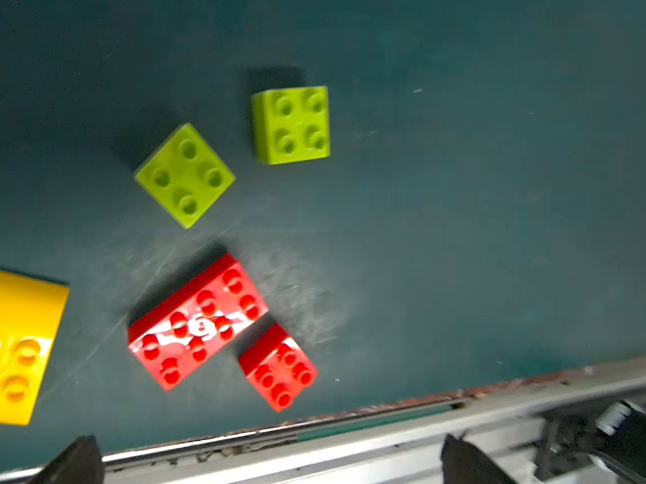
If the wrist camera were aimed at the lime green brick at pixel (184, 173), which way should it pan to aim at the yellow brick at pixel (18, 304), right or left? Left.
For the yellow brick at pixel (18, 304) to be deleted by the crop, which half of the frame should be trimmed off, right or left? Left.
If the photo were flipped upside down, which of the lime green brick at pixel (184, 173) or the yellow brick at pixel (18, 304) would end up nearer the top edge? The yellow brick.
Would swinging the camera left bring the lime green brick at pixel (184, 173) closer to the middle of the image? Yes.
